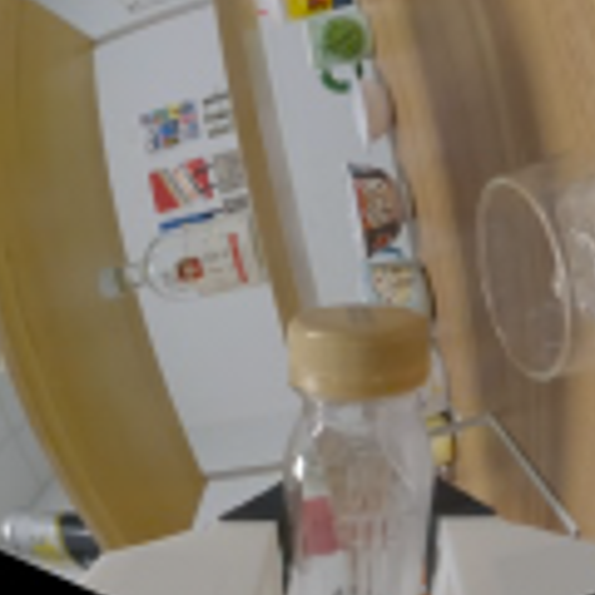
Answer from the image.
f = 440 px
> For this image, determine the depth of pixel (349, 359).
It's 0.09 metres away.
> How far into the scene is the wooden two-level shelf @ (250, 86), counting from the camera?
0.17 metres, roughly.
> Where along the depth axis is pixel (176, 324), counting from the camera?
Estimated at 2.18 metres.
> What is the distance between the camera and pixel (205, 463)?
Close to 1.90 metres.
